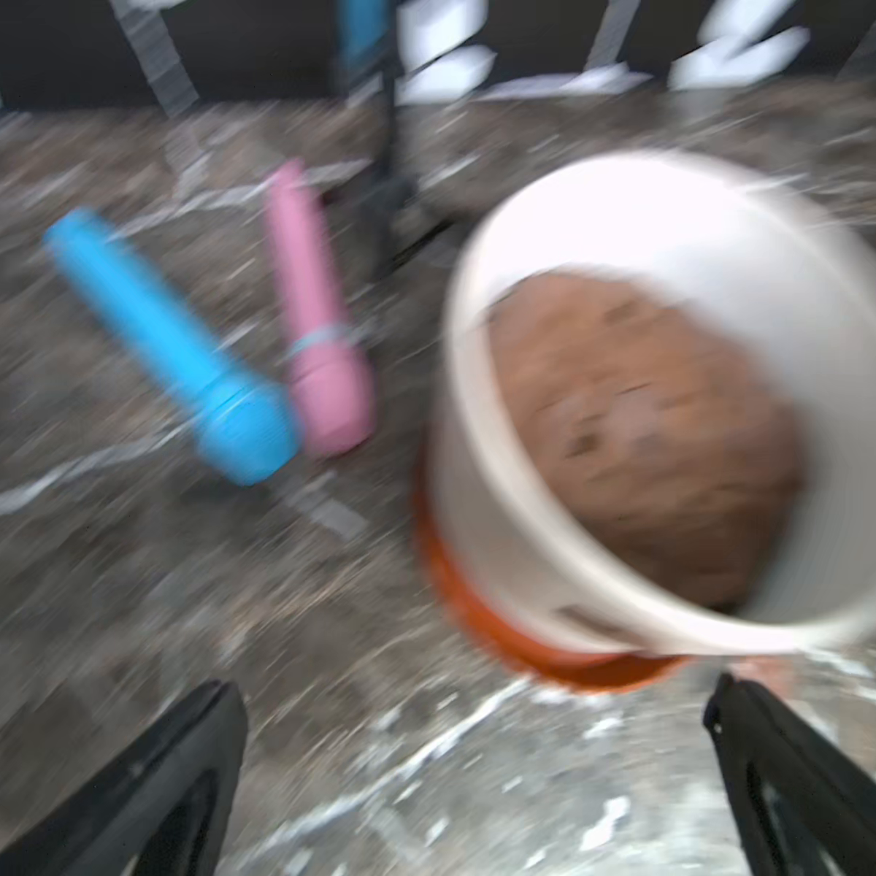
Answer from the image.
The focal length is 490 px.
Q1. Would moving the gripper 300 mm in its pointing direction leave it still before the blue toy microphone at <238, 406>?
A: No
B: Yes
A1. A

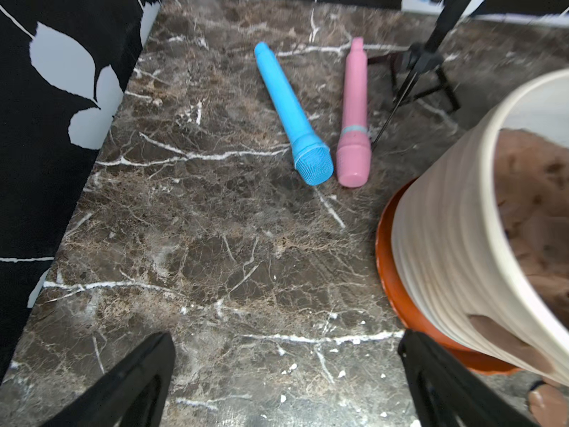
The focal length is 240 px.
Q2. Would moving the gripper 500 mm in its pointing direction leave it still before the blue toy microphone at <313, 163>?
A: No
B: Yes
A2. A

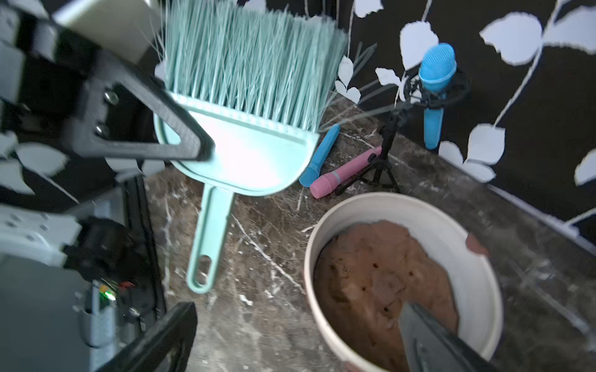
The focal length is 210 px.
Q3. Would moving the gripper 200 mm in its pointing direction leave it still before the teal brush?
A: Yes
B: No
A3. B

